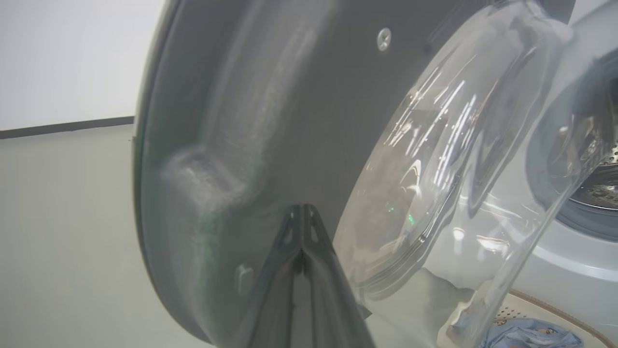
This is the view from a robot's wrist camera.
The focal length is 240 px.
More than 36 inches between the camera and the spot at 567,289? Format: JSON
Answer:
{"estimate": false}
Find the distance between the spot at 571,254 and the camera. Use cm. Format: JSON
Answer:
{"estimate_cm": 37.8}
